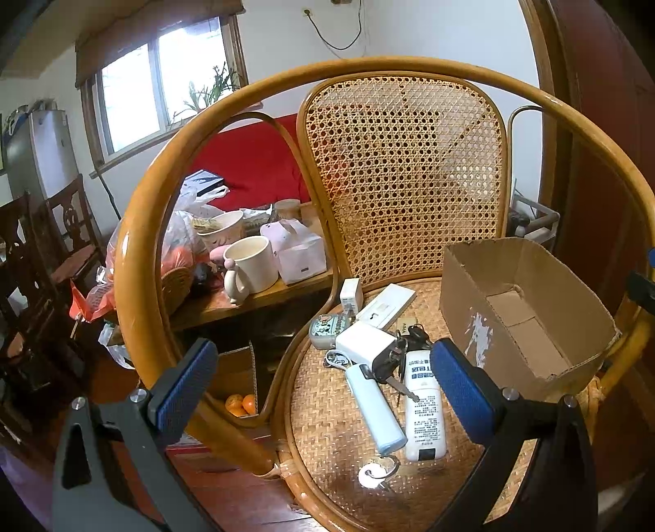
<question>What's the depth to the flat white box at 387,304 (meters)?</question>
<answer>About 0.388 meters.</answer>
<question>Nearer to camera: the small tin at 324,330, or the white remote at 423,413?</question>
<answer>The white remote.</answer>
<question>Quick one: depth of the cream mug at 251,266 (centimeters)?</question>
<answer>About 46.7 centimeters.</answer>
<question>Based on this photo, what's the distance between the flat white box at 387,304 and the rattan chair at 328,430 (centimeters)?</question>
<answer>About 21.6 centimeters.</answer>
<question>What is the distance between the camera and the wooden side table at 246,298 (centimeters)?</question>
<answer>About 48.8 centimeters.</answer>
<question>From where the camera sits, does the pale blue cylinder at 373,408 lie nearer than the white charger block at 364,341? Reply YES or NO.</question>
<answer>YES.</answer>
